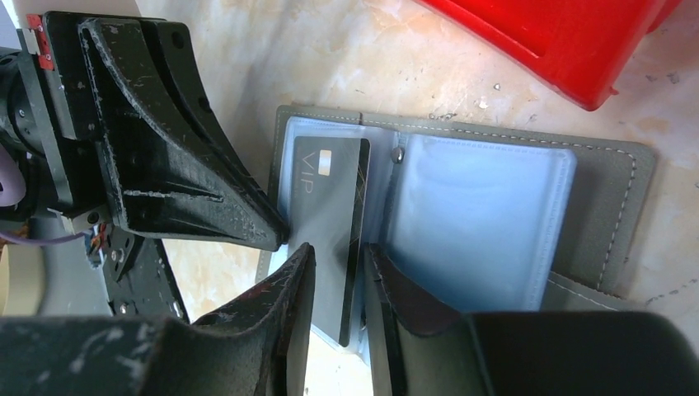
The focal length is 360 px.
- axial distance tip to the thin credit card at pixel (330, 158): 3.2cm
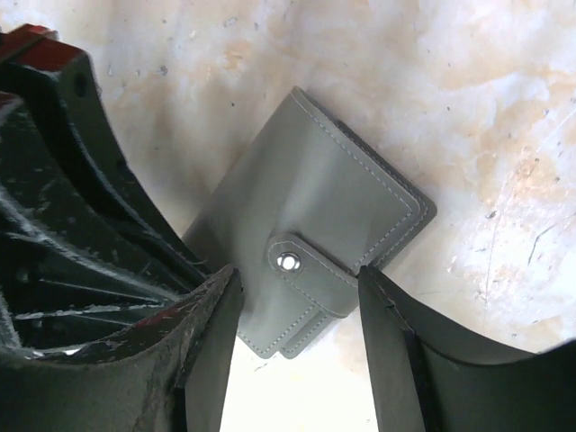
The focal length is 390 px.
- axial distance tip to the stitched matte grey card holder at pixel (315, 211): 2.4cm
